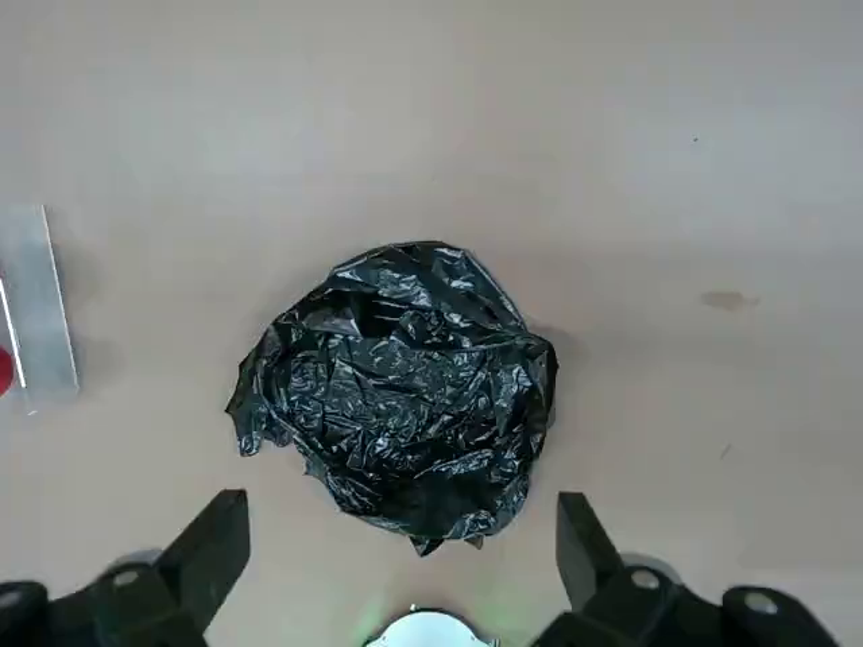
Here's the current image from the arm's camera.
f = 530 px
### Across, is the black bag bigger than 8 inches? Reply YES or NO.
YES

